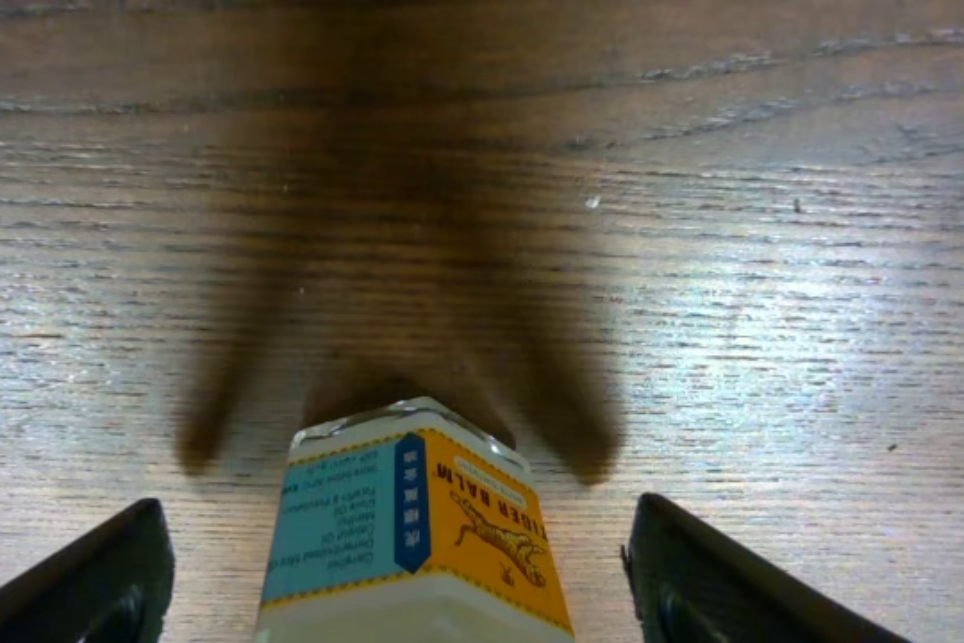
finger-to-container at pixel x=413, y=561 gap	3.1 cm.
